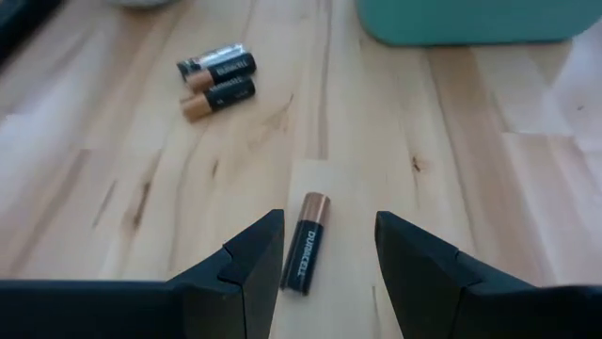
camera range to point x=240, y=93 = 202 mm
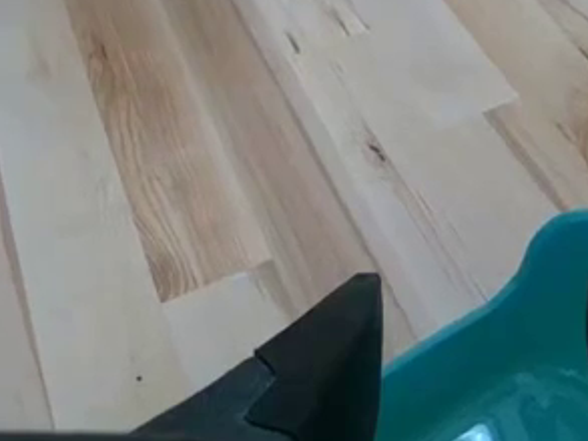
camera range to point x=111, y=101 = 309 mm
